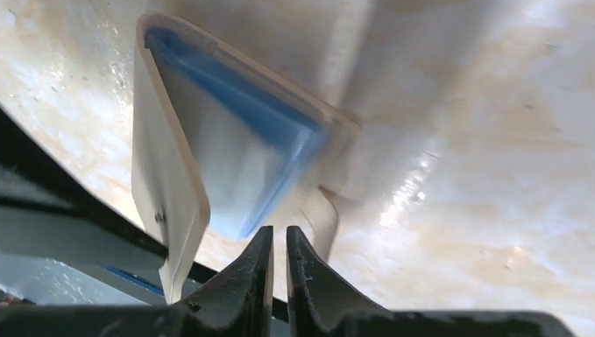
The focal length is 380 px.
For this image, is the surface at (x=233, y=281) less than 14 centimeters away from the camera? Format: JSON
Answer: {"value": true}
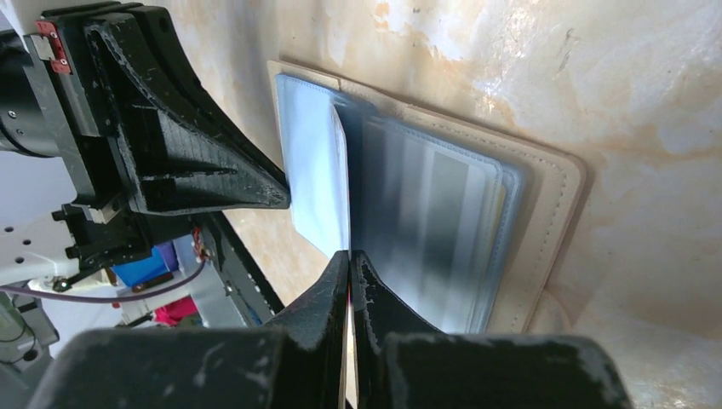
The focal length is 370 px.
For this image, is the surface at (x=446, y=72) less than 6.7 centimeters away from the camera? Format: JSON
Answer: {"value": false}
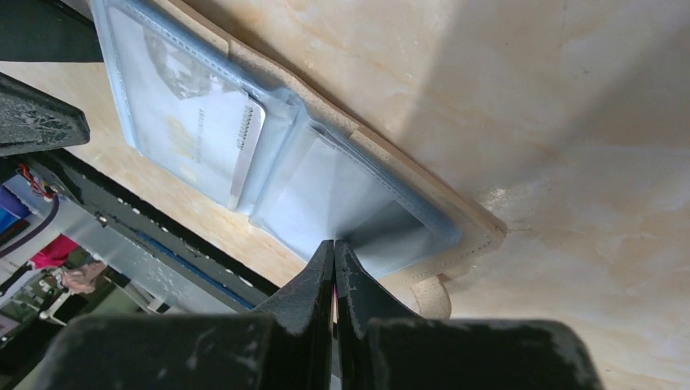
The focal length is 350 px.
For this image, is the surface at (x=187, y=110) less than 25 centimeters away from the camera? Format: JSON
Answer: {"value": true}
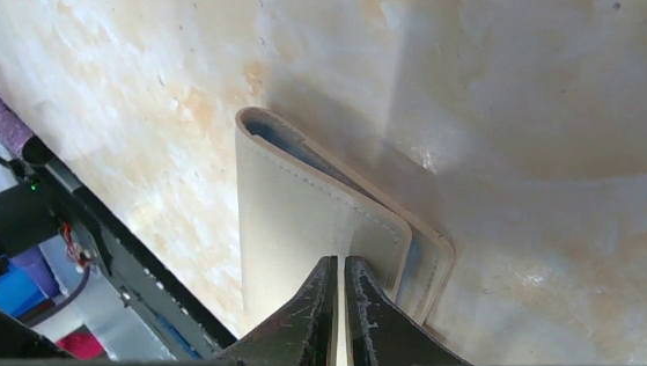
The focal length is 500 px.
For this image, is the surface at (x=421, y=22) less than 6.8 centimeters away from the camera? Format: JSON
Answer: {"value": false}
